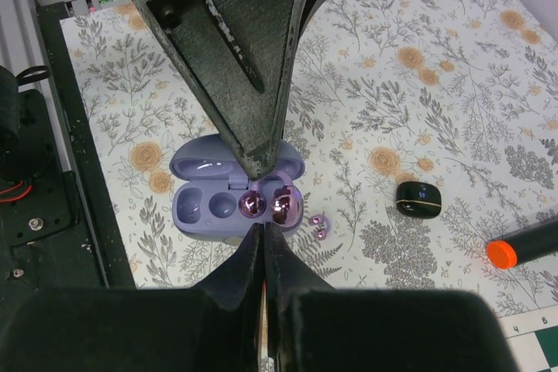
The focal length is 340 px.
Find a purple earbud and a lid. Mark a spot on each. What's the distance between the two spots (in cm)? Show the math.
Purple earbud: pixel (287, 197), depth: about 15.9 cm
Lid: pixel (501, 253), depth: about 37.7 cm
Offset in the image plane: about 26.7 cm
Depth offset = 37.7 - 15.9 = 21.8 cm
Total distance = sqrt(offset in the image plane^2 + depth offset^2) = sqrt(26.7^2 + 21.8^2) = 34.5 cm
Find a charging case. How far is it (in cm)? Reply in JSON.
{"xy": [209, 220], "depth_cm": 15.9}
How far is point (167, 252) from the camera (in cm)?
37.9
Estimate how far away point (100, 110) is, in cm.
43.7
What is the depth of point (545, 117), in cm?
47.4
